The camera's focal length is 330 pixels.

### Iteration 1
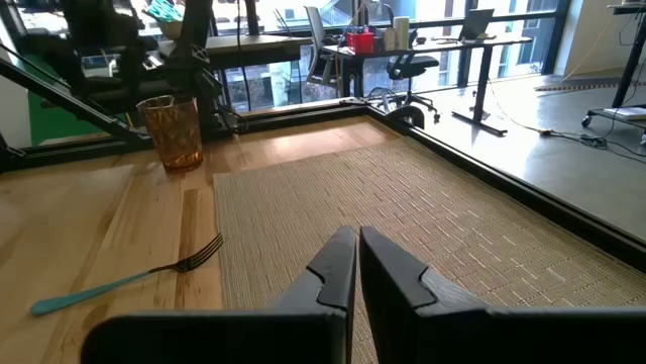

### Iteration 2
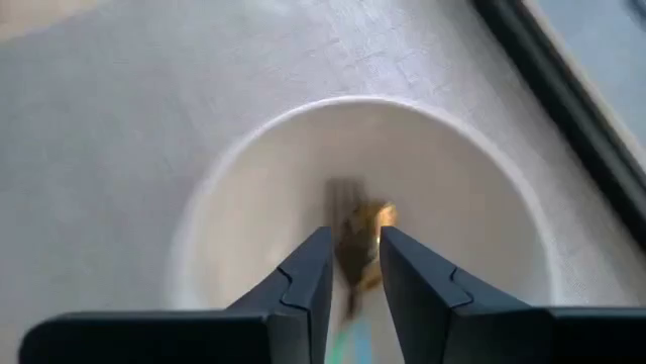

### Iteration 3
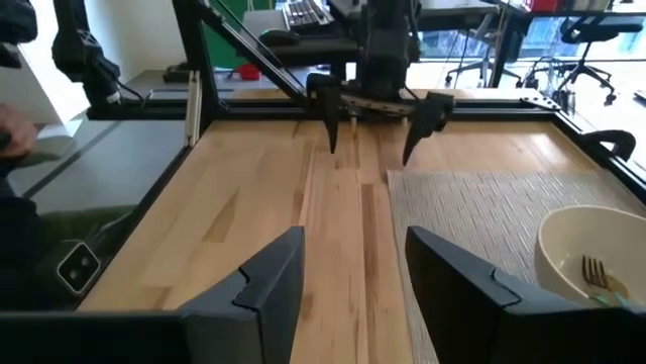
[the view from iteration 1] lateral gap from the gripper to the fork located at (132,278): left by 20.2 centimeters
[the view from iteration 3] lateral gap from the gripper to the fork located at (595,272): right by 28.3 centimeters
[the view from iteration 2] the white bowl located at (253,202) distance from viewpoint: 14.8 centimeters
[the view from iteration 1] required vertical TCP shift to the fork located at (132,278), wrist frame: down by 14.4 centimeters
